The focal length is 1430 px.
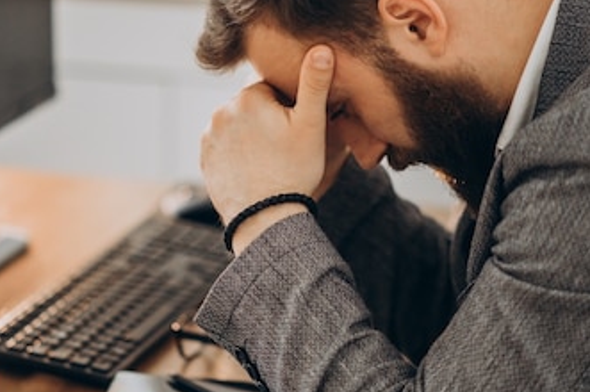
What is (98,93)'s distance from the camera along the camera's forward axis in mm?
2938

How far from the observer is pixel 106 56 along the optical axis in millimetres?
2902

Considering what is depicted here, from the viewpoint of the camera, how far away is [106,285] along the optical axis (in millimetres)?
1565

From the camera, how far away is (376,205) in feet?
5.02

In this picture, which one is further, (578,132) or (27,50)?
(27,50)

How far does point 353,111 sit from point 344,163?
216 mm

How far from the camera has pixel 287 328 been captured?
1.16m

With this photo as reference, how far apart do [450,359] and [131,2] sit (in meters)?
1.89

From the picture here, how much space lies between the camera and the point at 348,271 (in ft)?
3.95

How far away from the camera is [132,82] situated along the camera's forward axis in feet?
9.55

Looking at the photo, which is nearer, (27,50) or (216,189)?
(216,189)

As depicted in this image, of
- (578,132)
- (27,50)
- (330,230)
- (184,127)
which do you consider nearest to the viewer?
(578,132)

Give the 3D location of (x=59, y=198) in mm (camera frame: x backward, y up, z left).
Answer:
(-1858, -3, 308)

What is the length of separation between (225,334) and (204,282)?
0.42 meters

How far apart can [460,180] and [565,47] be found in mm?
201

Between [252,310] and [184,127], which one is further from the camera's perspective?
[184,127]

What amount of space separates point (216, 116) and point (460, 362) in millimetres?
393

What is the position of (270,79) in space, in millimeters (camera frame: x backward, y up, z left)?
(-1337, 109, 23)

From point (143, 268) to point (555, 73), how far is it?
24.3 inches

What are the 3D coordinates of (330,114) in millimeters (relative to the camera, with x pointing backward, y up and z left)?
(-1345, 76, -33)

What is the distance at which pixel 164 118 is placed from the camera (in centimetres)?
293

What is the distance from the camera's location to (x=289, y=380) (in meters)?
1.15

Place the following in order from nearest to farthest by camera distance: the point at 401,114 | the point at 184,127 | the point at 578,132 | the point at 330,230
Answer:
the point at 578,132, the point at 401,114, the point at 330,230, the point at 184,127
